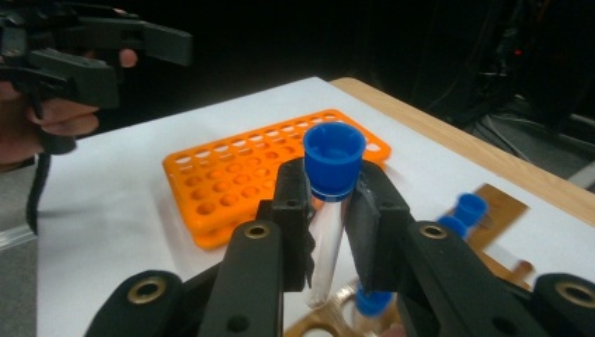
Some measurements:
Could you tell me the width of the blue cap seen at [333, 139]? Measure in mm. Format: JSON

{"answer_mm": 13}

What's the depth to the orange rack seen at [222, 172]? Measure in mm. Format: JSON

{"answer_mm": 326}

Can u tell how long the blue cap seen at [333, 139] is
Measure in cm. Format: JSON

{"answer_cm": 1.9}

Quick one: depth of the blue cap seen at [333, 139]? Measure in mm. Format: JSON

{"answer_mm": 72}

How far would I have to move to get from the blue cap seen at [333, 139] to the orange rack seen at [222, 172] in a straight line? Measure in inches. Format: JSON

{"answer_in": 10.6}

